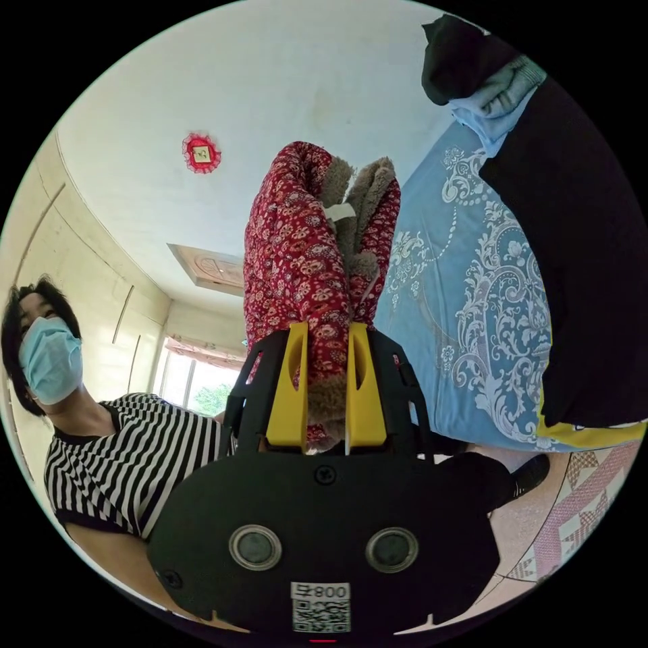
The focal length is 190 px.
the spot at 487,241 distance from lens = 262 mm
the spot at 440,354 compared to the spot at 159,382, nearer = The spot at 440,354
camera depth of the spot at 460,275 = 331 mm
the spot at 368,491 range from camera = 40 mm
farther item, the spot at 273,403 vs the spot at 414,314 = The spot at 414,314
